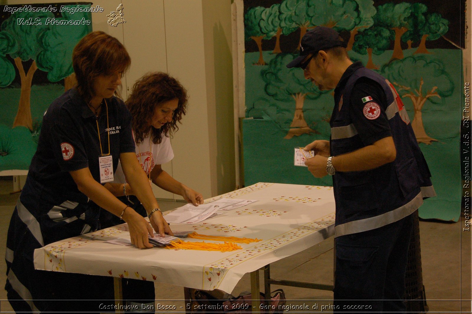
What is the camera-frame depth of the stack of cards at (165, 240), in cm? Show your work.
Opposite edges: (149, 236), (174, 241)
Actual span parallel to the image plane ~ 11.4 cm
Span in the image = sqrt((174 - 149)**2 + (241 - 236)**2) = 25 px
Focal length ~ 1330 px
Distance = focal length * actual span / span in the image = 1330 * 11.4 / 25 = 606.5 cm
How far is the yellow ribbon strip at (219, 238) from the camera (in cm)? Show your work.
Opposite edges: (187, 234), (257, 242)
Actual span parallel to the image plane ~ 32.7 cm
Span in the image = sqrt((257 - 187)**2 + (242 - 234)**2) = 70 px
Distance = focal length * actual span / span in the image = 1330 * 32.7 / 70 = 621.3 cm
